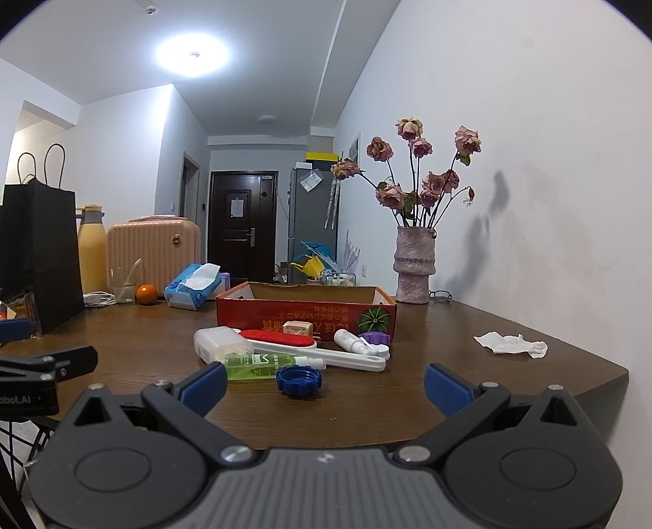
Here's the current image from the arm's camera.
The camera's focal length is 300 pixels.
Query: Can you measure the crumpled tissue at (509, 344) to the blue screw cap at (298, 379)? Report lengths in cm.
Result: 41.0 centimetres
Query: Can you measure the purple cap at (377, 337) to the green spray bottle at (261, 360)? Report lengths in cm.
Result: 20.3 centimetres
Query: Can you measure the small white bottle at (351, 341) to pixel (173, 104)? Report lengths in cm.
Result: 355.1 centimetres
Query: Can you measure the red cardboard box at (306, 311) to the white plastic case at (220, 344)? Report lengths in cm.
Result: 19.0 centimetres
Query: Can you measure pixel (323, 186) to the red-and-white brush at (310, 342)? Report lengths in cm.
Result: 318.8 centimetres
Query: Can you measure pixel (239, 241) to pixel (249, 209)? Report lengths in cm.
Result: 56.5 centimetres
